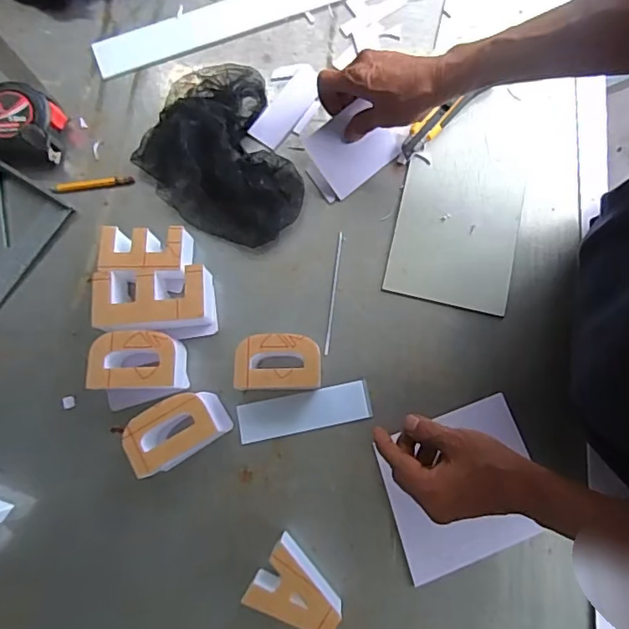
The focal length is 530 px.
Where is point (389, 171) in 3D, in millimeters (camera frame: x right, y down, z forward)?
(91, -170, 601)

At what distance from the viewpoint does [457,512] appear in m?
0.444

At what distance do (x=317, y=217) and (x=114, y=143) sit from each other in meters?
0.254

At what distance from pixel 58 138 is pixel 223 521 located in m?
0.451

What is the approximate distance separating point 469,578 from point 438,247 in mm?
342

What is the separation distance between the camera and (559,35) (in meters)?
0.411

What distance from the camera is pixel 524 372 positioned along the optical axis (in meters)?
0.553

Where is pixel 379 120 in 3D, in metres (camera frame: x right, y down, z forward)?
(0.069, -0.200, 0.524)

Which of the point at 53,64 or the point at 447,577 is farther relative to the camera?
the point at 53,64

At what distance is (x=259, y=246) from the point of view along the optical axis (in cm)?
58.8

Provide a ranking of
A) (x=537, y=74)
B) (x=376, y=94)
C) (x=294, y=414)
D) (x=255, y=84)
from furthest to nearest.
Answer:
(x=255, y=84)
(x=294, y=414)
(x=376, y=94)
(x=537, y=74)

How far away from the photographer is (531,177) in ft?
1.953

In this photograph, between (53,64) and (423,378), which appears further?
(53,64)

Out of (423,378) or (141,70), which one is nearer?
(423,378)

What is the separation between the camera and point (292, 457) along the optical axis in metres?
0.556

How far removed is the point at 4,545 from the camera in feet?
1.894

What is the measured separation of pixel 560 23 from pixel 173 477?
551 mm

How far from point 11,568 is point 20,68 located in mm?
553

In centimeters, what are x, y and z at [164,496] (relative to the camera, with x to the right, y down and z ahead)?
(-14.5, 17.8, 55.9)

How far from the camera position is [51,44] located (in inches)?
25.75

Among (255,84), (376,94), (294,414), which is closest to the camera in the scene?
(376,94)

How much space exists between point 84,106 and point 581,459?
0.676 m

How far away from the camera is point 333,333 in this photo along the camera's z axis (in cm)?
57.0
